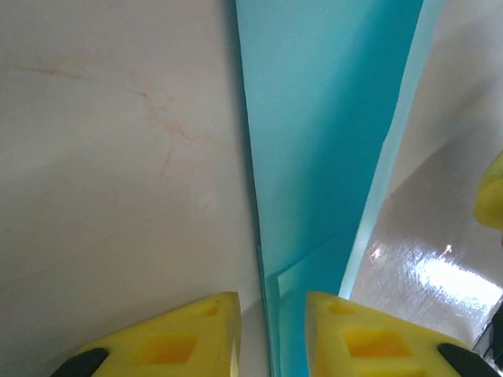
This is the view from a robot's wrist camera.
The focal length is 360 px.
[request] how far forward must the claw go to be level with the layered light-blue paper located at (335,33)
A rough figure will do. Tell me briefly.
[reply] Around 42 millimeters forward.
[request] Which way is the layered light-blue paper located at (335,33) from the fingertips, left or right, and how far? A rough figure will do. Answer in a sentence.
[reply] My estimate is 18 millimeters right.
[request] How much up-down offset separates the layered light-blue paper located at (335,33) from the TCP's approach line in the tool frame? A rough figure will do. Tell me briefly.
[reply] 65 millimeters up.
